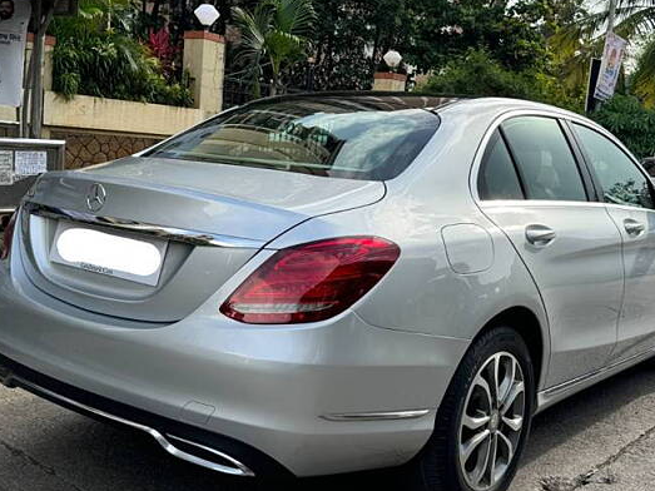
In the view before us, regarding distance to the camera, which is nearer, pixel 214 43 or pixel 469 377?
pixel 469 377

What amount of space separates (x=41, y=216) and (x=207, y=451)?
3.69 ft

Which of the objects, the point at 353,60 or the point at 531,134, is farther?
the point at 353,60

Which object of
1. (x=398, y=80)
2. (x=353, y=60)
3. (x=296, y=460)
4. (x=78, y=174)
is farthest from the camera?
(x=353, y=60)

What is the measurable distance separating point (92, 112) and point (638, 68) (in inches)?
709

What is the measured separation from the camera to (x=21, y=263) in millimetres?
3051

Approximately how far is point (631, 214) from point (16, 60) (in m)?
6.18

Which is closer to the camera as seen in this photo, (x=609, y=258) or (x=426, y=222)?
(x=426, y=222)

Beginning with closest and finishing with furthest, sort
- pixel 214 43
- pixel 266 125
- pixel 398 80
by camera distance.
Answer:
pixel 266 125
pixel 214 43
pixel 398 80

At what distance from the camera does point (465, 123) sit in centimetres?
335

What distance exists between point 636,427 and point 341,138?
2291mm

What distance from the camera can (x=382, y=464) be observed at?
2.73 metres

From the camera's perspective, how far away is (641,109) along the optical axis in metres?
16.3

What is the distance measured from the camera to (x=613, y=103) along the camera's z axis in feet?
54.0

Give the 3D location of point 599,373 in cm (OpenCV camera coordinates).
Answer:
(132, 62, 398)

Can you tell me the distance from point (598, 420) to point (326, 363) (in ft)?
8.11

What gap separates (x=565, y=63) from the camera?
83.4ft

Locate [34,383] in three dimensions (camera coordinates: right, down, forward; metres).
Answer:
(-1.01, 0.48, 2.90)

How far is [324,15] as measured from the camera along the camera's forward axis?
1923 cm

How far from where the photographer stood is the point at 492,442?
3114 millimetres

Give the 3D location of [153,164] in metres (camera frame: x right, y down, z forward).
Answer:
(-0.67, -0.31, 3.23)

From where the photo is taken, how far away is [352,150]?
321cm

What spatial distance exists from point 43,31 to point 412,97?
17.3 feet
